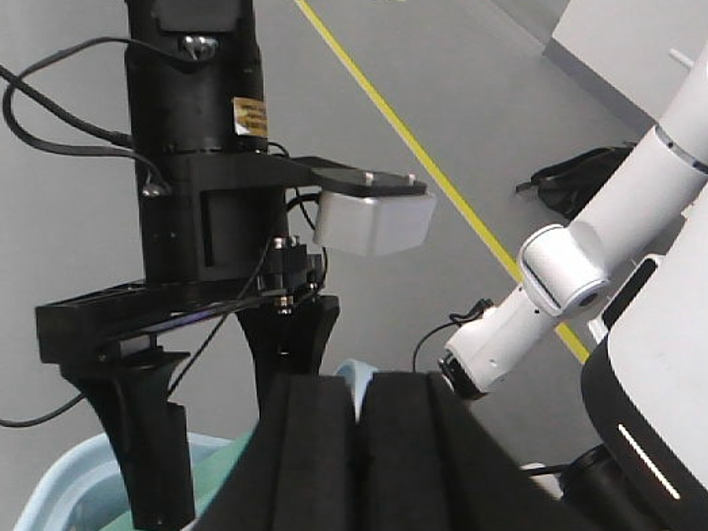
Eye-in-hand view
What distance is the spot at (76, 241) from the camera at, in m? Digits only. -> 1.272
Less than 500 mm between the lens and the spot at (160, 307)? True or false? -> True
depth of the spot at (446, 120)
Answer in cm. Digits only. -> 271.7
